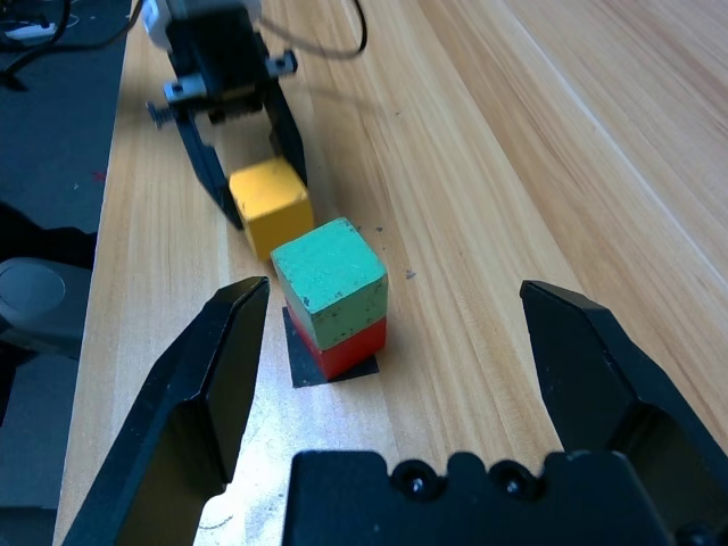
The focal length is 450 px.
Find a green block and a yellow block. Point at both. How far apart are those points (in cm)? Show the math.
Green block: pixel (332, 278), depth: about 20.2 cm
Yellow block: pixel (269, 192), depth: about 26.8 cm
Gap across the image: about 6.5 cm
Depth gap = 26.8 - 20.2 = 6.6 cm
Straight-line distance = sqrt(gap across the image^2 + depth gap^2) = sqrt(6.5^2 + 6.6^2) = 9.3 cm
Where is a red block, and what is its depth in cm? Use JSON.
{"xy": [334, 361], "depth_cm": 23.6}
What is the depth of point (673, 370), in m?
0.24
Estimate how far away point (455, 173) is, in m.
0.34
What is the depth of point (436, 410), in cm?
24.1
